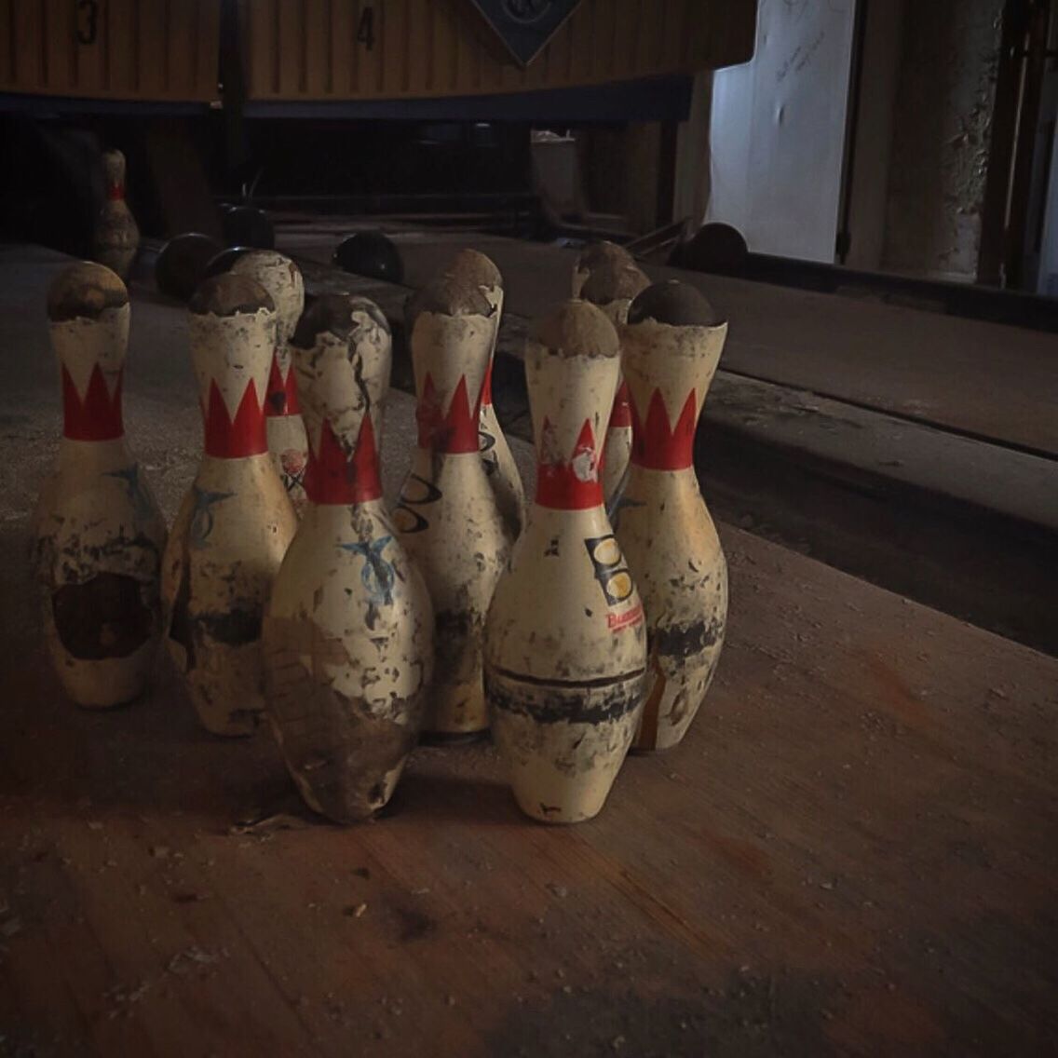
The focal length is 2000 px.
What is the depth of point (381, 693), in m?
1.497
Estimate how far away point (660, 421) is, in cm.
159.1
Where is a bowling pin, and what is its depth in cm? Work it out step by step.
Position in the image: (344, 582)
Endpoints: (340, 294), (348, 819)
Size in pixels = sqrt((348 - 340)^2 + (819 - 294)^2) = 525 px
True size: about 39.2 cm
Distance = focal length * true size / size in pixels = 2000 * 39.2 / 525 = 149.3 cm
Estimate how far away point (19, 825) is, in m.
1.546
